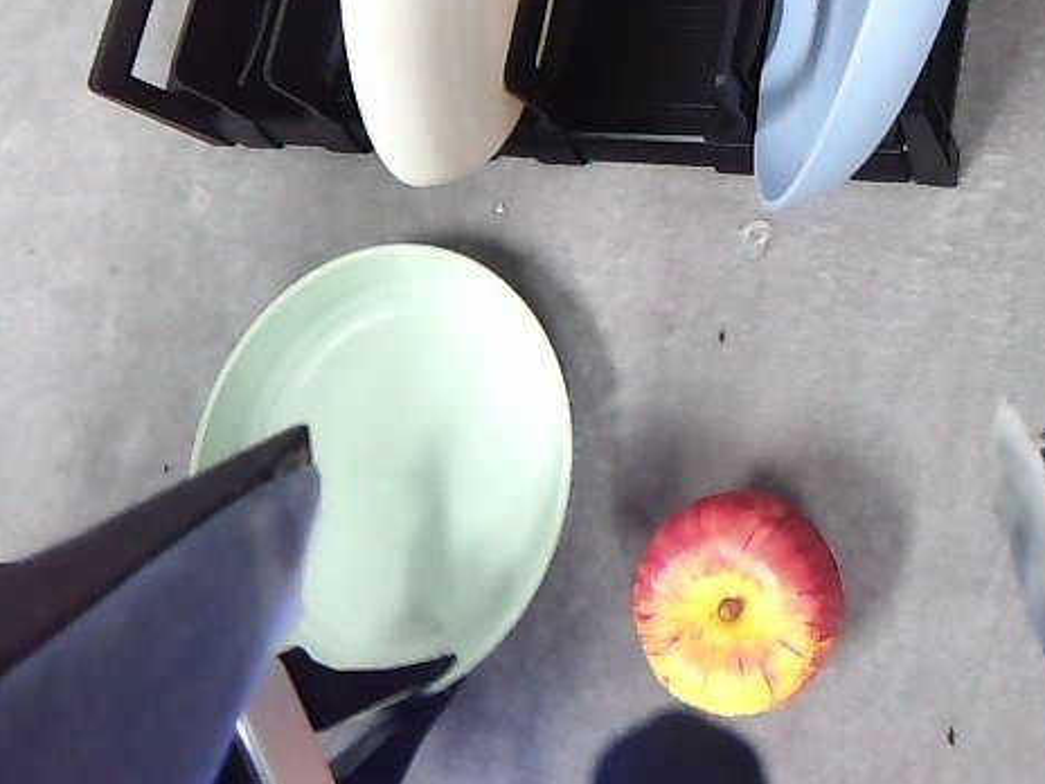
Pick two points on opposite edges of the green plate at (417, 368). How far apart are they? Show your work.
Real span ≈ 19.2 cm
Edges: (301, 280), (501, 635)
Apparent span = √((501 - 301)² + (635 - 280)²) = 407 px
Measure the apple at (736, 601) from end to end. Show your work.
Real span ≈ 6.6 cm
Edges: (688, 505), (785, 698)
Apparent span = √((785 - 688)² + (698 - 505)²) = 216 px
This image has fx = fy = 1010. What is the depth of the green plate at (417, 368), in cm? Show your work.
Distance = focal length · real span / apparent span = 1010 · 19.2 / 407 = 47.6 cm
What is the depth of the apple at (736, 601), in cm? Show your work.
Distance = focal length · real span / apparent span = 1010 · 6.6 / 216 = 30.9 cm
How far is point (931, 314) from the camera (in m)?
0.386
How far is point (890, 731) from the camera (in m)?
0.356
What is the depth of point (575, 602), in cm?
41.3
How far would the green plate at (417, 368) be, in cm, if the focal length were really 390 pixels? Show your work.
Distance = focal length · real span / apparent span = 390 · 19.2 / 407 = 18.4 cm
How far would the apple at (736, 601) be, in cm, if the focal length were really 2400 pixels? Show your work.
Distance = focal length · real span / apparent span = 2400 · 6.6 / 216 = 73.3 cm
